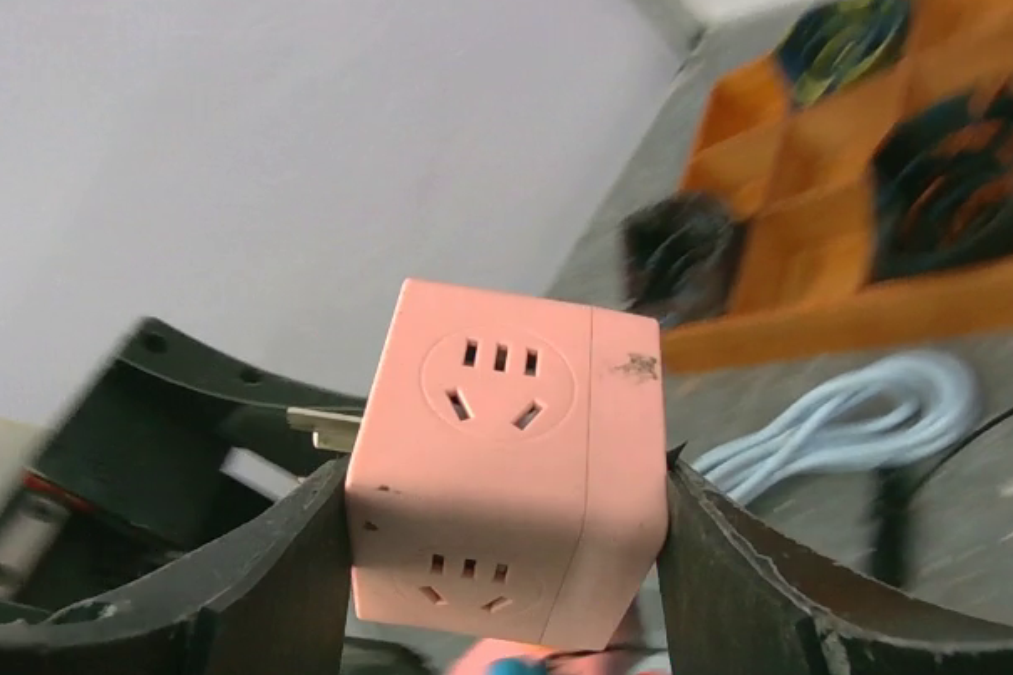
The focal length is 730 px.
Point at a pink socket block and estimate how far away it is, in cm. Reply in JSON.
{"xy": [506, 478], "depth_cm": 12.9}
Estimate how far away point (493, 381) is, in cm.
14.3
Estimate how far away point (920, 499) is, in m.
0.35
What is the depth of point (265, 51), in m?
0.66
